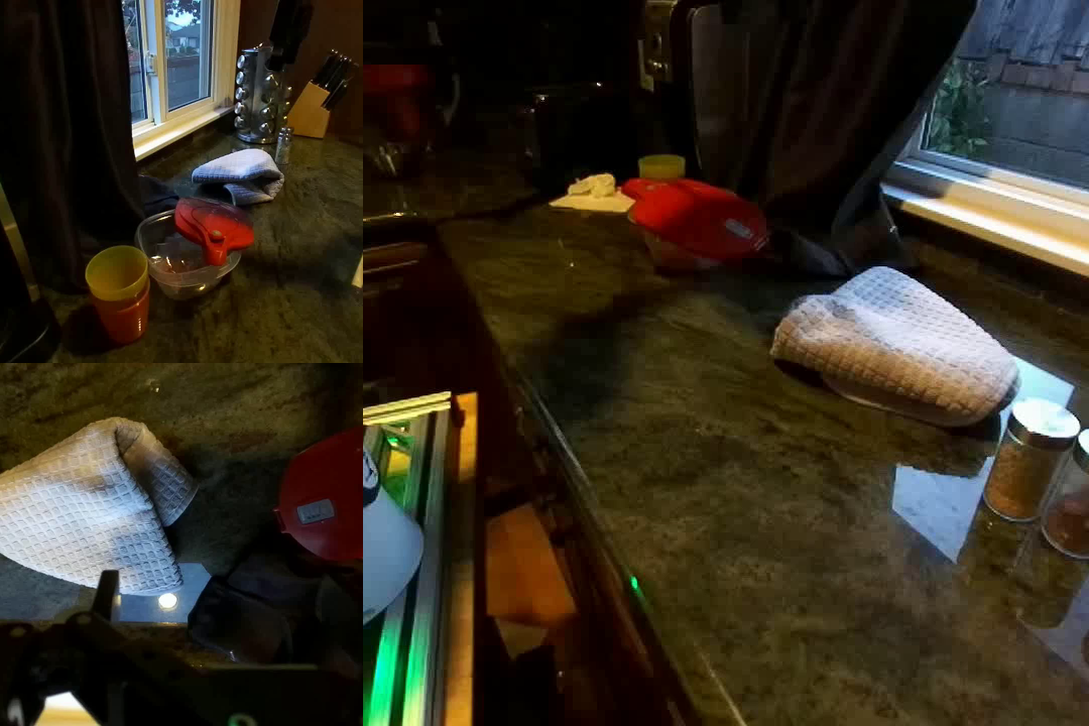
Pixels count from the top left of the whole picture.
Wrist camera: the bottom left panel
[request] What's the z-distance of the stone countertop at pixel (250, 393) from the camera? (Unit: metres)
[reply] 0.425 metres.
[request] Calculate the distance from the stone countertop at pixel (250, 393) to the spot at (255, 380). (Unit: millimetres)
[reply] 14 millimetres.
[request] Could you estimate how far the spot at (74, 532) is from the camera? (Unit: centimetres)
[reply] 44.7 centimetres.
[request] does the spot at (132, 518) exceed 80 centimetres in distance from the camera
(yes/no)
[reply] No.
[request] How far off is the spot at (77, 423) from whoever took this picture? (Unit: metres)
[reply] 0.434 metres.
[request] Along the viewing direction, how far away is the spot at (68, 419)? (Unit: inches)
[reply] 17.0 inches.
